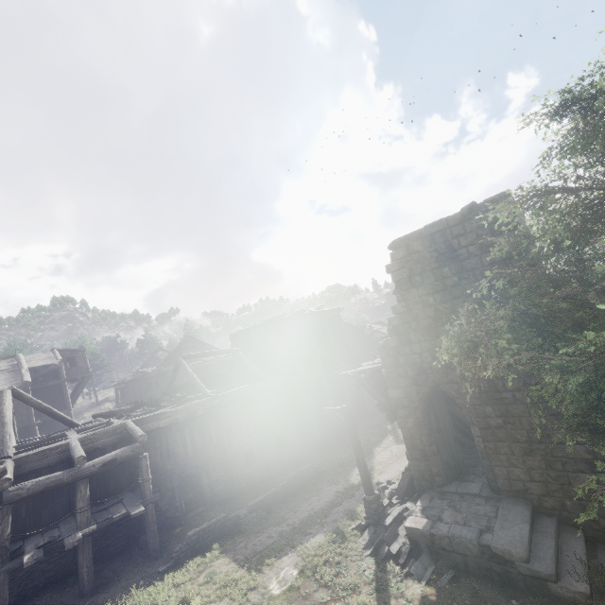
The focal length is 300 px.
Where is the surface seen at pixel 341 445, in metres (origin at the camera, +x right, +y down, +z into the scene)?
(2.94, 10.74, 22.69)

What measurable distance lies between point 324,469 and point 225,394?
761cm

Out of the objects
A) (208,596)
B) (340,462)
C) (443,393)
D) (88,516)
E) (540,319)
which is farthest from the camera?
(340,462)

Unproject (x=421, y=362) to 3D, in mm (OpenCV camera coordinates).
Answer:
(4596, 2325, 11719)

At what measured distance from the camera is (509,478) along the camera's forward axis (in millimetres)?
10141

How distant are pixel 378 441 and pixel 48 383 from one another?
27763 millimetres

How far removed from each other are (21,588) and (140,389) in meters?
28.2

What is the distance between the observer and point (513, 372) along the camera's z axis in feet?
32.2

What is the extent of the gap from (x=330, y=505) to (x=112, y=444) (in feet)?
35.6

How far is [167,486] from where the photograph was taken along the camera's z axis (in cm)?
1570

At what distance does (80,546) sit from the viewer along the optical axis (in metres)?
11.5

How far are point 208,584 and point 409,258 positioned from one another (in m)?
13.7

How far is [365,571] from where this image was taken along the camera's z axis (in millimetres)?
9750

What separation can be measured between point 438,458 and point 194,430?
12.8m

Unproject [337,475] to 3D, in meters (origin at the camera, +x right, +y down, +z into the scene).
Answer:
(2.01, 9.83, 17.14)

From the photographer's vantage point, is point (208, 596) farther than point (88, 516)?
No

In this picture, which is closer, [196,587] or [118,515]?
[196,587]

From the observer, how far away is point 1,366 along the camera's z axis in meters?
24.9

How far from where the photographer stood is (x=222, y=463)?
698 inches

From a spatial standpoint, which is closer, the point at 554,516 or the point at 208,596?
the point at 554,516

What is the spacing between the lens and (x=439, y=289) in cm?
1108

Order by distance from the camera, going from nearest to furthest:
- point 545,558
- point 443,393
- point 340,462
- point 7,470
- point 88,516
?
point 545,558, point 7,470, point 88,516, point 443,393, point 340,462

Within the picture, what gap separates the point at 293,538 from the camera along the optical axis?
12.1 metres
